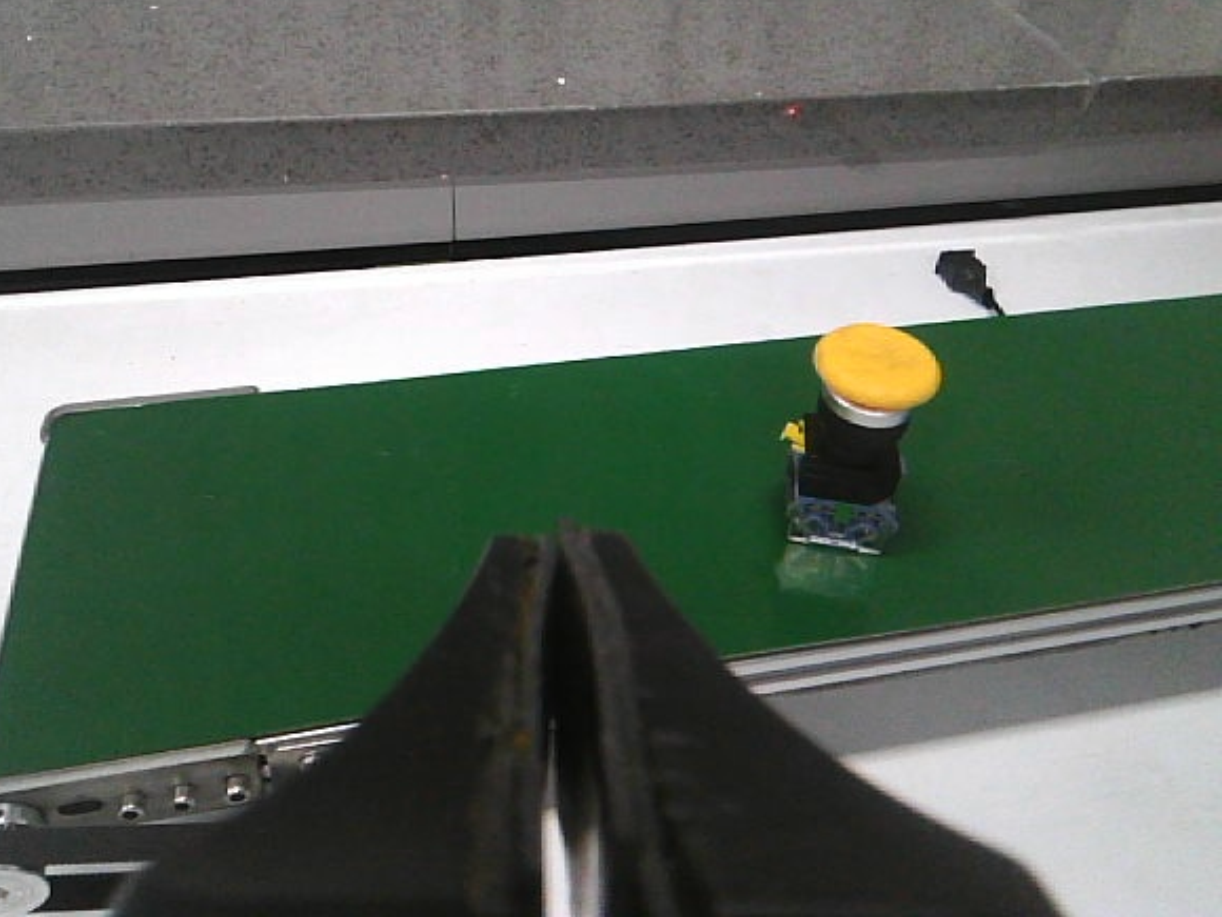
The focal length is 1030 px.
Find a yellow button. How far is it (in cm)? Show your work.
Pixel: (877, 367)
Edges: (813, 356), (940, 377)
Apparent size = sqrt((940 - 813)^2 + (377 - 356)^2) = 129 px
True size: about 3.9 cm
Depth = focal length * true size / apparent size = 1030 * 3.9 / 129 = 31.1 cm
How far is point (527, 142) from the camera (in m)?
0.557
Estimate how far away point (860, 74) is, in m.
0.593
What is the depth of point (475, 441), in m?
0.395
